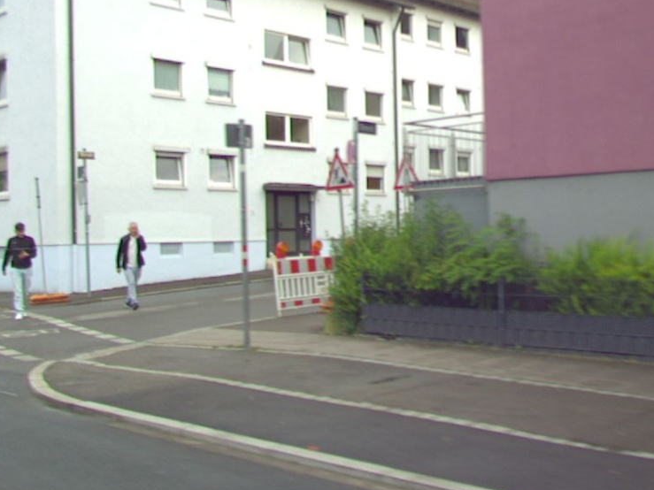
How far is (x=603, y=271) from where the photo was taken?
9.98 metres

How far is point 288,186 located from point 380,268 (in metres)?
16.9

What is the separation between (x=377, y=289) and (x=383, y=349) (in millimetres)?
2188

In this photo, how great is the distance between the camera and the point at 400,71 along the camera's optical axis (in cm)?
3350

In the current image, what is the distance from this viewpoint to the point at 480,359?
9.83 m

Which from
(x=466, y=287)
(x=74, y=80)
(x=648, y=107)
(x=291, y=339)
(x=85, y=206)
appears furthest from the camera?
(x=74, y=80)

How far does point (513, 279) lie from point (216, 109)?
18149 mm

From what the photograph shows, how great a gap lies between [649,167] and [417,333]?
149 inches

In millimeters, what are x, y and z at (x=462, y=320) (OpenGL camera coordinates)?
(1778, -954, -11386)

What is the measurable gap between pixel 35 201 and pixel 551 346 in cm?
1848

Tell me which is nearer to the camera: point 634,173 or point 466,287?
point 634,173

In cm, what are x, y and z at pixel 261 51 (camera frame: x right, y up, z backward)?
(-207, 612, -2902)

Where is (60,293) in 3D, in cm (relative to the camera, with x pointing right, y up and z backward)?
(-643, -114, -2264)

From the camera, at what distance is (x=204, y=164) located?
2753cm

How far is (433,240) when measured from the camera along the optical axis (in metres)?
12.2

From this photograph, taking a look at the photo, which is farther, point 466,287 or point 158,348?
point 158,348

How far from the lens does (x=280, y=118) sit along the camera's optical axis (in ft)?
103

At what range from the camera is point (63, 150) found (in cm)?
2454

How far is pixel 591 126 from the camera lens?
35.8 ft

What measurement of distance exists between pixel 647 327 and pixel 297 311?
8.48 metres

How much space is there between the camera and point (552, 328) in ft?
34.2

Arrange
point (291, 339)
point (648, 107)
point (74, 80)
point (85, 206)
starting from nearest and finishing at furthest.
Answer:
point (648, 107) → point (291, 339) → point (85, 206) → point (74, 80)

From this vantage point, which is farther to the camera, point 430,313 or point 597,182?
point 430,313
